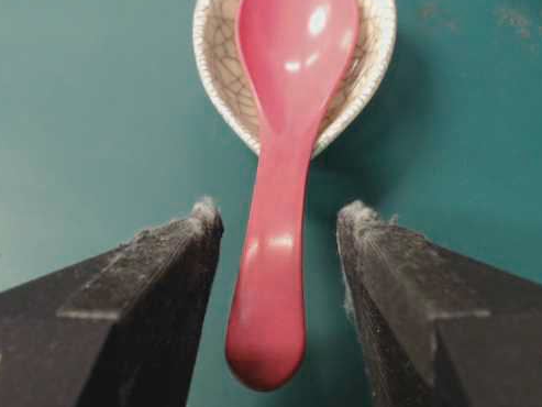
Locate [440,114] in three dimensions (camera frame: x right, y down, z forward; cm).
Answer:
(5.6, -2.9, 23.6)

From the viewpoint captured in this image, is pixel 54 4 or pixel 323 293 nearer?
pixel 323 293

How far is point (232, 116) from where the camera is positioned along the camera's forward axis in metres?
0.21

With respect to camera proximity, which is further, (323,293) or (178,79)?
(178,79)

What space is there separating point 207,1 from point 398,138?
0.08m

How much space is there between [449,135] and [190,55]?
9.4 cm

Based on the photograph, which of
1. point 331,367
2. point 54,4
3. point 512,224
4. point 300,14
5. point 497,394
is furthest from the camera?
point 54,4

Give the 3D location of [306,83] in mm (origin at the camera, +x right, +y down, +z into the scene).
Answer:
(11, -37, 218)

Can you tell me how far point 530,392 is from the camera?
0.07 meters

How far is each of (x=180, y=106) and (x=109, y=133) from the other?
0.03 m

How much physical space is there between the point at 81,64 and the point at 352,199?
0.357 feet

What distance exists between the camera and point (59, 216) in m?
0.22

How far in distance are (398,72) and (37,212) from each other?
5.04 inches

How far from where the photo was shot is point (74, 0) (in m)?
0.27

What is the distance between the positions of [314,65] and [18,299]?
0.487ft

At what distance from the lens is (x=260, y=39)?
23.0cm

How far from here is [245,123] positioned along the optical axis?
0.21 metres

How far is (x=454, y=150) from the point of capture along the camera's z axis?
0.747ft

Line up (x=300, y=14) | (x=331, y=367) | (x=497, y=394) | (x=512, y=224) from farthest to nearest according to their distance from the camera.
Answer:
1. (x=300, y=14)
2. (x=512, y=224)
3. (x=331, y=367)
4. (x=497, y=394)

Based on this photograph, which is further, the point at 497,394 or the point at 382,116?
the point at 382,116

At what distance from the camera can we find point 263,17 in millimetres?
234

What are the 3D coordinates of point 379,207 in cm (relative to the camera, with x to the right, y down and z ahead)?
(3.3, 0.1, 21.6)

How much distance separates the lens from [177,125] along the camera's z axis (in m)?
0.24
